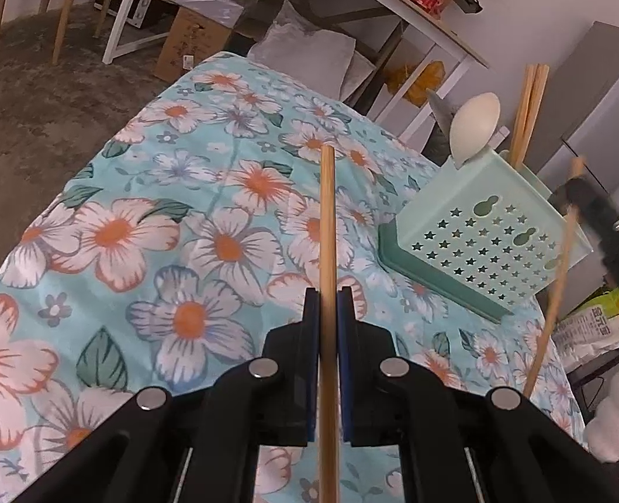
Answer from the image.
please estimate depth for point (41, 95)
I need it in centimeters. Reply in plain English.
Answer:
Point (41, 95) lies at roughly 79.8 centimetres from the camera.
What distance separates point (295, 460) from the camera (centimeters)? Reply in plain English.
Answer:
Seen from the camera, point (295, 460) lies at a depth of 15.7 centimetres.
Is the distance from the camera to point (294, 205) smaller than the distance from the camera to point (386, 237)? Write 1 for yes and 0 for no.
Answer:
1
Which of point (291, 120) or point (497, 249) is the shorter distance from the camera? Reply in plain English.
Answer:
Of point (291, 120) and point (497, 249), the one in front from the camera's view is point (497, 249).
Is distance camera to point (370, 416) smaller than 4 centimetres? Write 1 for yes and 0 for no.
Answer:
0
How far would I have to move to get from point (370, 416) to point (497, 249) in a straight line (centimeters)? Reply in plain English.
Answer:
The Euclidean distance from point (370, 416) to point (497, 249) measures 27.6 centimetres.
